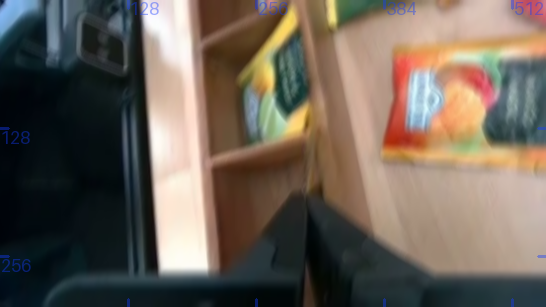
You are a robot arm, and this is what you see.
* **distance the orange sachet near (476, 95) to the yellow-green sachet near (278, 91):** 101 millimetres
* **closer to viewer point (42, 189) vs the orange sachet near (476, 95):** the orange sachet near (476, 95)
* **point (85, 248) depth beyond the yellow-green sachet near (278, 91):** 403 millimetres
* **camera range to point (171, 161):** 267 millimetres
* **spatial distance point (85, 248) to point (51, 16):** 2538 millimetres
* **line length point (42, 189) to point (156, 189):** 498 millimetres
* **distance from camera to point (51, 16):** 2402 millimetres
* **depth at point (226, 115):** 203 millimetres
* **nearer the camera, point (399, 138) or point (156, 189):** point (399, 138)
